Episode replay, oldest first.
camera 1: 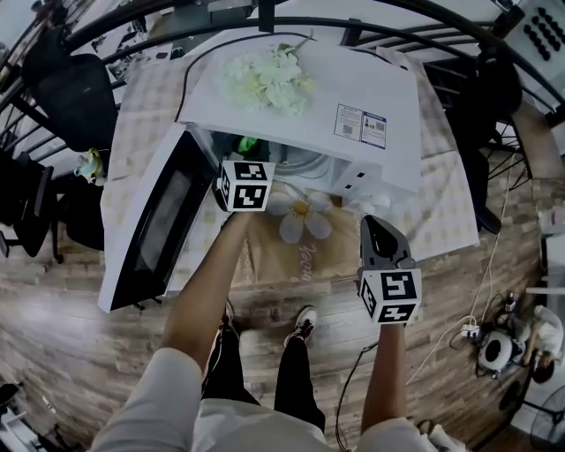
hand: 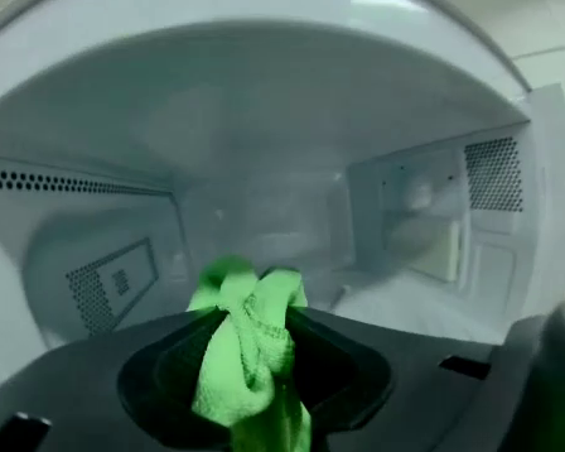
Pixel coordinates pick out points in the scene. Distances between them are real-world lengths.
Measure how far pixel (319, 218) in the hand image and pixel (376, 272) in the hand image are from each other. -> 123 mm
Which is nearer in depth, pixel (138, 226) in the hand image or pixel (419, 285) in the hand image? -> pixel (138, 226) in the hand image
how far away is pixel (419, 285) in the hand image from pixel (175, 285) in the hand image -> 307 mm
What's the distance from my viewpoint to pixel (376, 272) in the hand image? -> 284 mm
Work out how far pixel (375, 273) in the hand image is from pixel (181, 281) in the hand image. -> 283 mm
